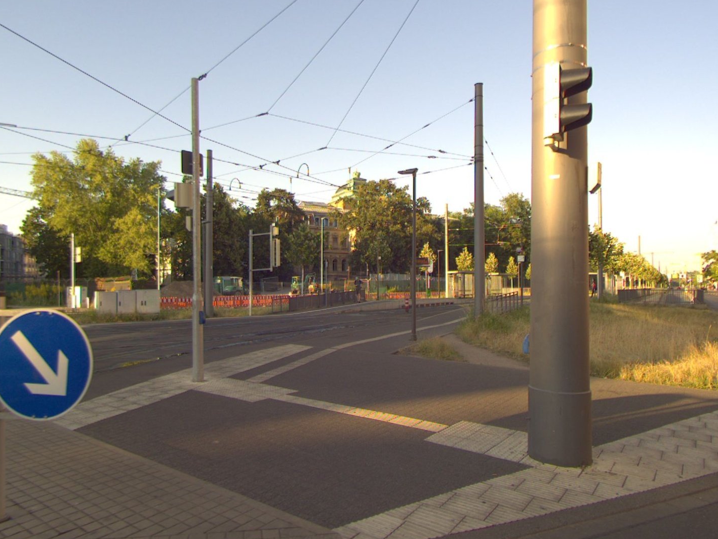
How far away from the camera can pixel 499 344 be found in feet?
40.5

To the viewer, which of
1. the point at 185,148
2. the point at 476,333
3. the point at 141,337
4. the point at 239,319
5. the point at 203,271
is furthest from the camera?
the point at 203,271

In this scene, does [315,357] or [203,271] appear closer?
[315,357]

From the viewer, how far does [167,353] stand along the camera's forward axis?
33.5 feet

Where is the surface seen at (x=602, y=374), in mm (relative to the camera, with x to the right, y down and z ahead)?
(3987, 1664, 8407)

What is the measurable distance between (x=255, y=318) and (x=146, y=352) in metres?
10.2

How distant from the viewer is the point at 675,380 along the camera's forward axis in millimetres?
7865

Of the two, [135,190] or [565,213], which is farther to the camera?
[135,190]

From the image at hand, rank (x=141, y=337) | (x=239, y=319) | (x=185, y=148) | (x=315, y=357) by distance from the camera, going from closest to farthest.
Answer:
(x=185, y=148)
(x=315, y=357)
(x=141, y=337)
(x=239, y=319)

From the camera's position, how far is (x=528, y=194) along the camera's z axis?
15.0ft

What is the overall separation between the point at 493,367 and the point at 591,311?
55.9 ft

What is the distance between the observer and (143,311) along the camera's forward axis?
22782 millimetres

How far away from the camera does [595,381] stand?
7.78 m

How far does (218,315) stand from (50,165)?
54172 mm

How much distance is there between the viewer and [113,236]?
64.2m

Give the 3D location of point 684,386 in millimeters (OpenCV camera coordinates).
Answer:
(4689, 1629, 7446)

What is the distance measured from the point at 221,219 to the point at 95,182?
19243mm

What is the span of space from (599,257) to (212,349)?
38.7m

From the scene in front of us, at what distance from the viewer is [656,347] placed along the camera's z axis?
33.5 ft

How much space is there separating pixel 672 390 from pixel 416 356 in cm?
427

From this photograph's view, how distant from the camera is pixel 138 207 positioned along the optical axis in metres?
69.2

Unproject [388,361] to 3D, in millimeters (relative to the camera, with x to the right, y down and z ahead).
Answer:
(529, 1628, 9164)

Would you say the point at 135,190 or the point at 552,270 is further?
the point at 135,190
